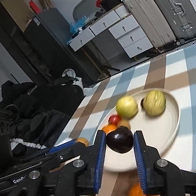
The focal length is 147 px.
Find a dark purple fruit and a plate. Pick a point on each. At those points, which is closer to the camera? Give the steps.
Dark purple fruit: at (120, 140), depth ≈ 11.4 cm
Plate: at (172, 123), depth ≈ 25.2 cm
Depths: 11.4 < 25.2
Closer: dark purple fruit
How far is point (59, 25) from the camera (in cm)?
193.0
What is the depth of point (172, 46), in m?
1.54
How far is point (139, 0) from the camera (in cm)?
129.0
